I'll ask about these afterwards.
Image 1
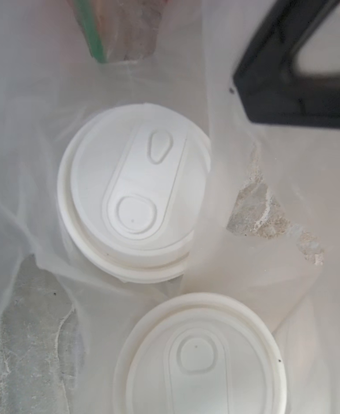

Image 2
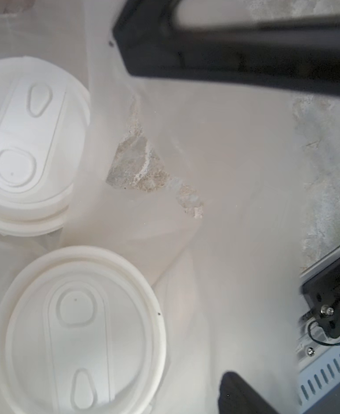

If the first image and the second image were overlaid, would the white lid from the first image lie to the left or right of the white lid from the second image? right
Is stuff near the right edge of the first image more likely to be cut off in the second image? no
